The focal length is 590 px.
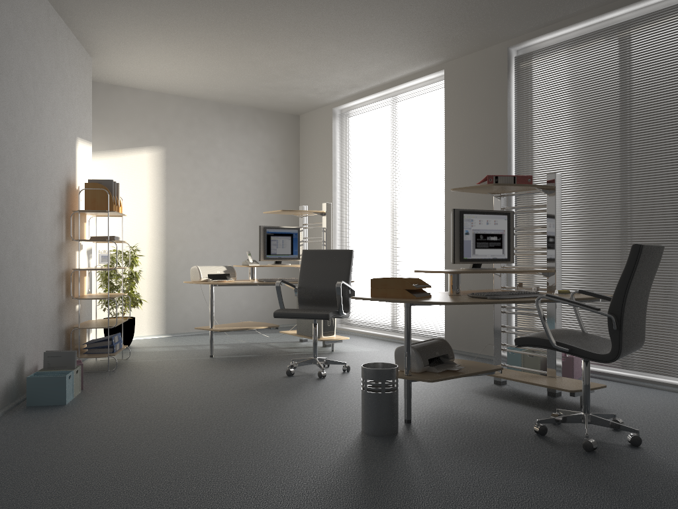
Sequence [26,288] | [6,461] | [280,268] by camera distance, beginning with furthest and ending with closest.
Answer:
[280,268] → [26,288] → [6,461]

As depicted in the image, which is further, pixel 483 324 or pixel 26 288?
pixel 483 324

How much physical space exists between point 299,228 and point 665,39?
3761mm

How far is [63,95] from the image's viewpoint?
501cm

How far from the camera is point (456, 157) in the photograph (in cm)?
598

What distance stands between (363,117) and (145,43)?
2911 mm

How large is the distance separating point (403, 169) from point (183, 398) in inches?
154

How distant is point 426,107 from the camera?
6.46 m

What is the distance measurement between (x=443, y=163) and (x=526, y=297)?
2.93 meters

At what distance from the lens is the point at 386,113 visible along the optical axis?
714 centimetres

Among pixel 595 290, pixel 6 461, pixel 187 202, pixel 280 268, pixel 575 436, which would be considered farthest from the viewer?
pixel 280 268

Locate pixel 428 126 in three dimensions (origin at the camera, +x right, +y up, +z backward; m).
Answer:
(1.00, 1.43, -6.57)

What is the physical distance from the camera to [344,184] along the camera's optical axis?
25.4ft

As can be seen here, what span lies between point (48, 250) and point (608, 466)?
4.13 metres

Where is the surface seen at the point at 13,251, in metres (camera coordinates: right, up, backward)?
(-2.16, 0.02, -3.91)

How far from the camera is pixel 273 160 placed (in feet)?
26.6

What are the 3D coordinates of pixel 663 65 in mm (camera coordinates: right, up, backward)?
(2433, 1414, -4408)

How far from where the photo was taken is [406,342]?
11.4 feet

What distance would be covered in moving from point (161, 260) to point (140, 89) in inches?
81.0

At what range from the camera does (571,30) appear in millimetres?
5055

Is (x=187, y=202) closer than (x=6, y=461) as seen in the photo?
No

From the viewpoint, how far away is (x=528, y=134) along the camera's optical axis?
5.36 meters

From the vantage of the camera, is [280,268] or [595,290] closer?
[595,290]
